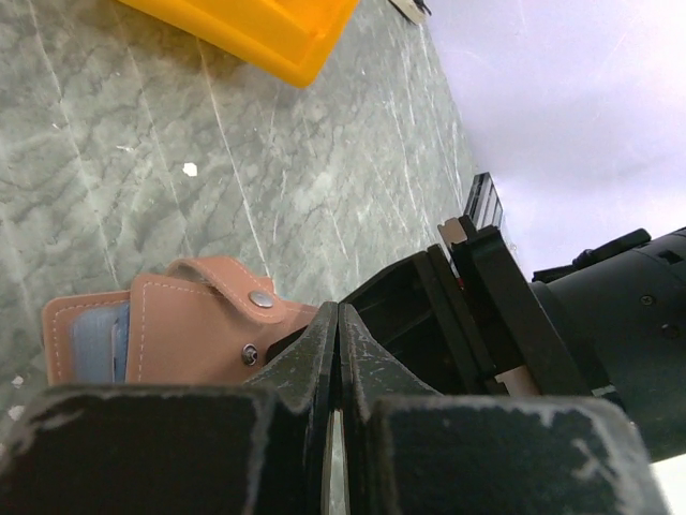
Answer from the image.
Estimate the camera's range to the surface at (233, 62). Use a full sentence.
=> The estimated depth of the surface at (233, 62) from the camera is 22.4 centimeters.
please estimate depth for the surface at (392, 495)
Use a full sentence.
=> The range from the camera to the surface at (392, 495) is 2.9 centimeters.
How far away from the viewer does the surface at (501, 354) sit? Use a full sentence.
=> Seen from the camera, the surface at (501, 354) lies at a depth of 11.9 centimeters.
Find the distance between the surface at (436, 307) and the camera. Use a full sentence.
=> From where the picture was taken, the surface at (436, 307) is about 13.2 centimeters away.
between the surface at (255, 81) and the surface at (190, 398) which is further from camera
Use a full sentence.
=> Ranking the surface at (255, 81) and the surface at (190, 398) by depth, the farther comes out as the surface at (255, 81).
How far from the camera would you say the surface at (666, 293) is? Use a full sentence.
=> From the lens, the surface at (666, 293) is about 10.6 centimeters away.
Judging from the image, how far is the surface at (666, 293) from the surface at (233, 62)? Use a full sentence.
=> From the surface at (666, 293) to the surface at (233, 62) it is 21.7 centimeters.
